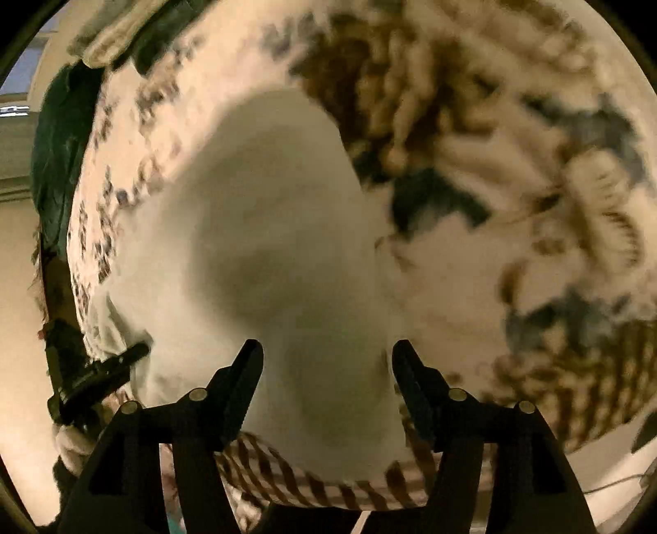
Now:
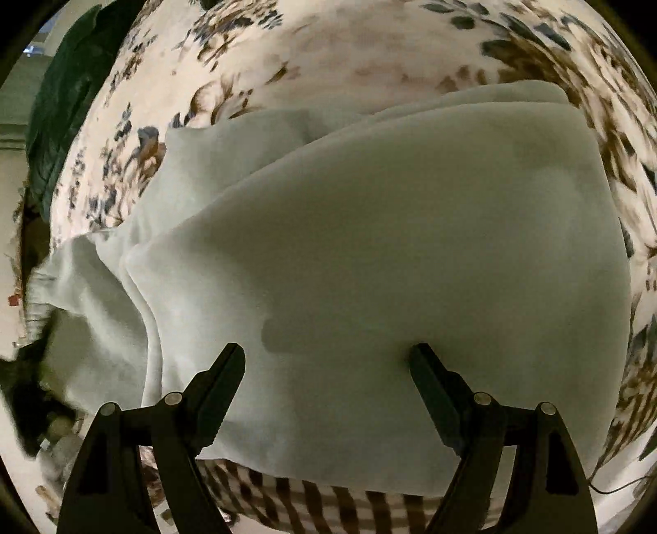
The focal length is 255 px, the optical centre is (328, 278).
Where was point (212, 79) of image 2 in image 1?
[146, 152]
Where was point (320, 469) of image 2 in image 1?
hidden
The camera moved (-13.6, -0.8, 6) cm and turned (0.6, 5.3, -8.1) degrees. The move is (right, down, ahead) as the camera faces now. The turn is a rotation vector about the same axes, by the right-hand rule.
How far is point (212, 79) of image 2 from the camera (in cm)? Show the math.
Match in image 1: (146, 152)
Lens distortion: too large to triangulate
Depth by eye ≈ 18.1 cm
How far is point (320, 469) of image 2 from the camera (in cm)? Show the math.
Match in image 1: hidden, so can't triangulate
Depth by eye ≈ 11.9 cm
